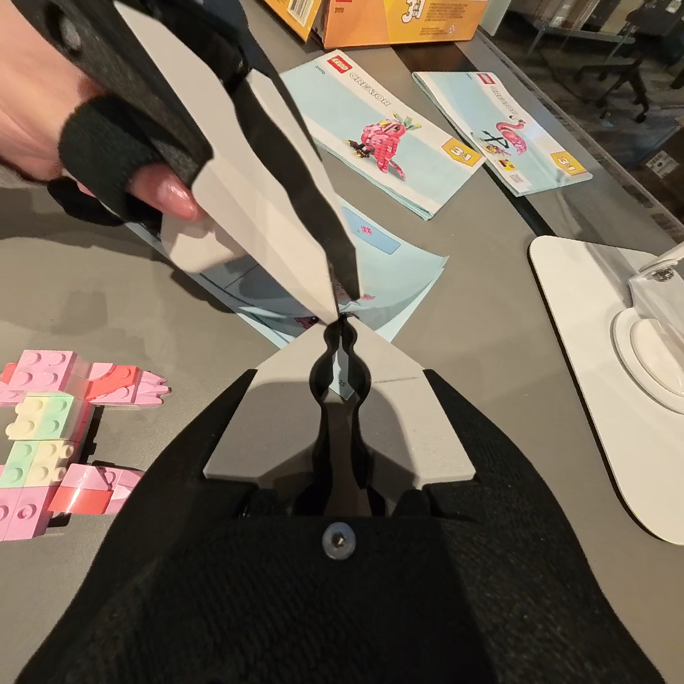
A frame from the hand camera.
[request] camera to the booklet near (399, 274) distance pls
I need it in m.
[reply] 0.204m
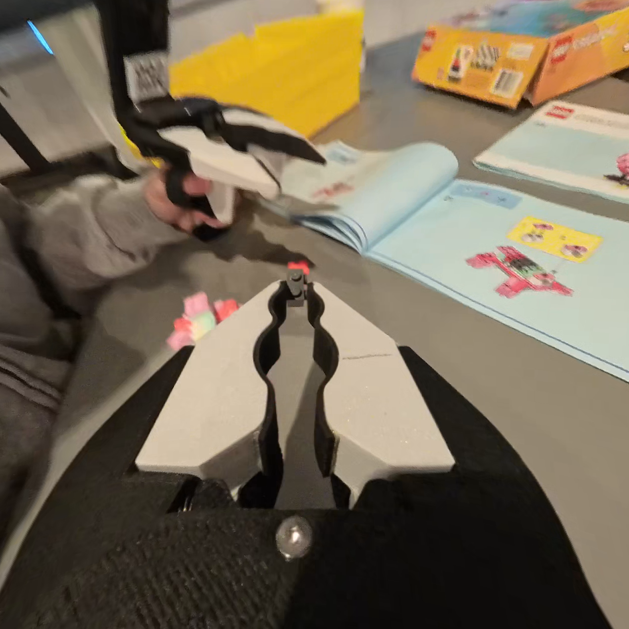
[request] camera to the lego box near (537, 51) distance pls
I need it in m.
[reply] 0.327m
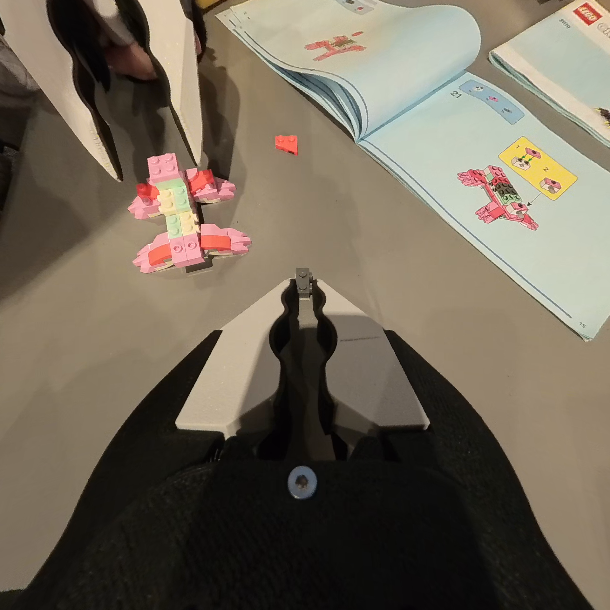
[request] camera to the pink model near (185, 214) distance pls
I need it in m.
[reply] 0.153m
